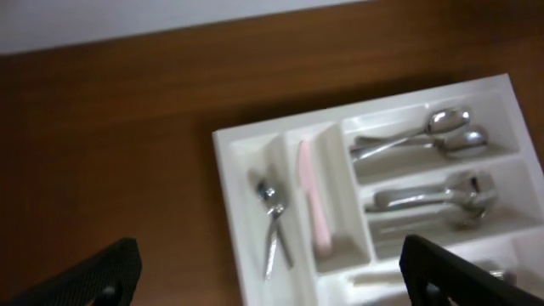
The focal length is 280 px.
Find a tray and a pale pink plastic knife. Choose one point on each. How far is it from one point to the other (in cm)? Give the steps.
Tray: at (257, 145), depth ≈ 41.9 cm
Pale pink plastic knife: at (320, 228), depth ≈ 41.6 cm
Gap across the image ≈ 15.5 cm
Depth gap = 41.9 − 41.6 = 0.3 cm
Distance = √(gap across the image² + depth gap²) = √(15.5² + 0.3²) = 15.5 cm
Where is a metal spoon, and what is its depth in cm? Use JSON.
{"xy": [448, 119], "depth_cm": 42.5}
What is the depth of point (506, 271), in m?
0.398
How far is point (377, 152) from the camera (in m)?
0.430
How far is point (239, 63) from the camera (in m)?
0.466
